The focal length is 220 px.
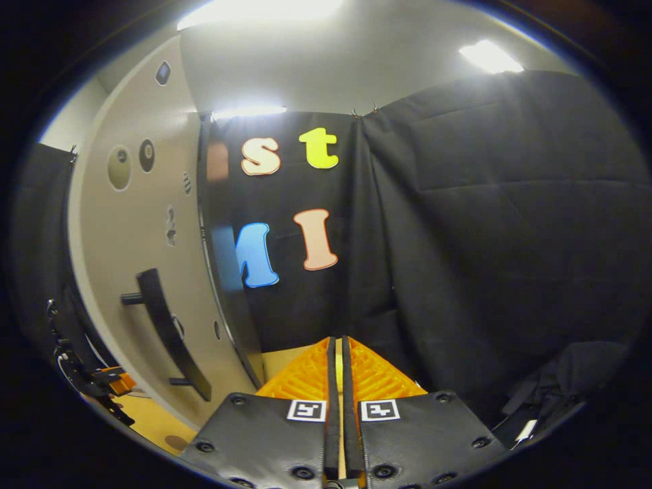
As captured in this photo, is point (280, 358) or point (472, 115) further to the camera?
point (280, 358)

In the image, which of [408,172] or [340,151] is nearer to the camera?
[408,172]

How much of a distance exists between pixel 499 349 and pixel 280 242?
1055mm

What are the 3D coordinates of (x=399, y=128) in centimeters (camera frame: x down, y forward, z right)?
(-63.9, 86.7, 34.4)

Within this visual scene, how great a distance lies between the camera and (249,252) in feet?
2.777

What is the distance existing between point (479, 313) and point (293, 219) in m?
0.906

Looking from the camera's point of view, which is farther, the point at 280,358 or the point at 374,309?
the point at 374,309

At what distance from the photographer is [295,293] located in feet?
3.117

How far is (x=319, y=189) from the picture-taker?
3.321 feet

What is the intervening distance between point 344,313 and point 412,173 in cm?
82.5

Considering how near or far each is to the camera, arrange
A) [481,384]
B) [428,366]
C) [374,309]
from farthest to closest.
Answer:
[374,309]
[428,366]
[481,384]

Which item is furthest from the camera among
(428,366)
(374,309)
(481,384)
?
(374,309)

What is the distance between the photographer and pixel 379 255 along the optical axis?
1014 millimetres

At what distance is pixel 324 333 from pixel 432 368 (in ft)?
1.859

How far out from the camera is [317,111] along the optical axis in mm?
1062

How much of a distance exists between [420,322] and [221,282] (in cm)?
81.7

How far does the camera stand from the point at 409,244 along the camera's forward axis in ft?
2.884

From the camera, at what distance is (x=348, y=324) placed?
3.419ft

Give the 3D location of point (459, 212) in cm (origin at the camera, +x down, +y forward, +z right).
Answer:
(-13.8, 69.3, 49.6)

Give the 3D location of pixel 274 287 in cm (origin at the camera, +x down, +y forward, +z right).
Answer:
(21.2, 90.9, -22.8)

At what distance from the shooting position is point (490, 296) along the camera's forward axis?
60.4cm

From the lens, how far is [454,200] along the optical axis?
2.313 ft

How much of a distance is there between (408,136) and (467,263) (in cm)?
67.7
